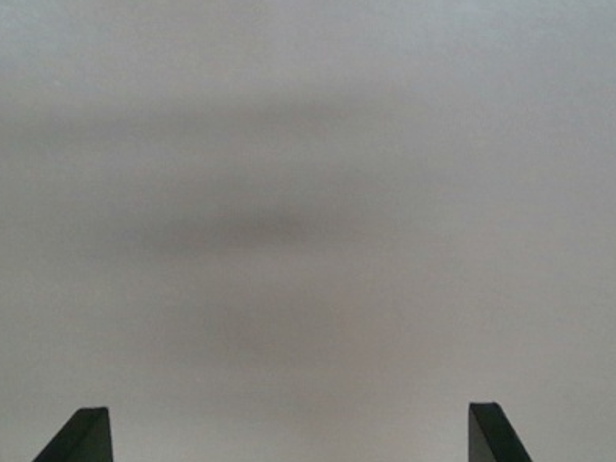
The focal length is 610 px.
Euclidean distance the spot at (30, 93) to the spot at (55, 193) (centimeters) = 10
the spot at (588, 36) ↔ the spot at (271, 262) distance (centimeters) = 34
dist the spot at (173, 63) to the spot at (365, 376) (centimeters) = 35
